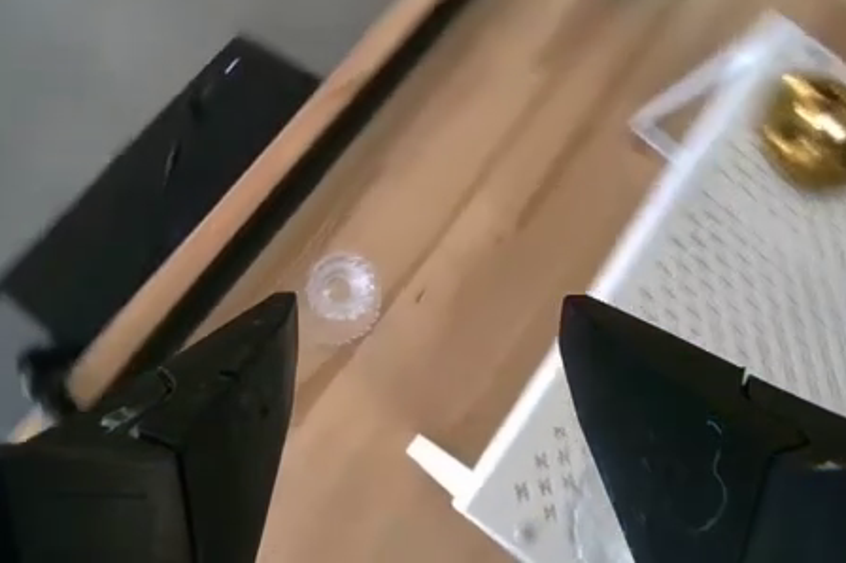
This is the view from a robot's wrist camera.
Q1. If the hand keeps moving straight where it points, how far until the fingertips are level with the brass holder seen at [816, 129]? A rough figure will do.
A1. approx. 22 cm

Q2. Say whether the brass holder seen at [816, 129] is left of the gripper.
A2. no

